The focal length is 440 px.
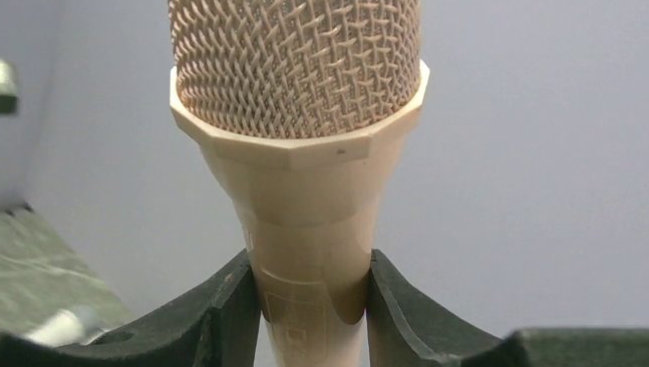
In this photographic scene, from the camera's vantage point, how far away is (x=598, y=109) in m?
0.357

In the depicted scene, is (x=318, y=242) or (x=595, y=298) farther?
(x=595, y=298)

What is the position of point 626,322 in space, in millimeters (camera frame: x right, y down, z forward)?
(262, 120, 366)

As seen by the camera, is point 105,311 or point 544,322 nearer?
point 544,322

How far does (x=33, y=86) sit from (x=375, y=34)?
74.9cm

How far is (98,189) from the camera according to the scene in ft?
2.180

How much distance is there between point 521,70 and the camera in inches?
14.87

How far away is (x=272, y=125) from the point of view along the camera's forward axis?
0.080 meters

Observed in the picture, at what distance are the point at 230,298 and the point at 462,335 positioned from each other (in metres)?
0.053

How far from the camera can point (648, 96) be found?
34.1cm

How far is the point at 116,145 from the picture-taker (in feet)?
2.069

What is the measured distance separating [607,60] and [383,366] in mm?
365

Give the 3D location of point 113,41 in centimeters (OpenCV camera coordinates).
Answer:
(-28.5, -19.1, 59.7)

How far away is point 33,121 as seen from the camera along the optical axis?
69.8 cm

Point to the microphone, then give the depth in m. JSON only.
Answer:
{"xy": [299, 196], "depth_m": 0.091}

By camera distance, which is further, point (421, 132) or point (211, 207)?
point (211, 207)

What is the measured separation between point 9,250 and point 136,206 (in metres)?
0.216

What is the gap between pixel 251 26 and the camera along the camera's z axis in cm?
7.5
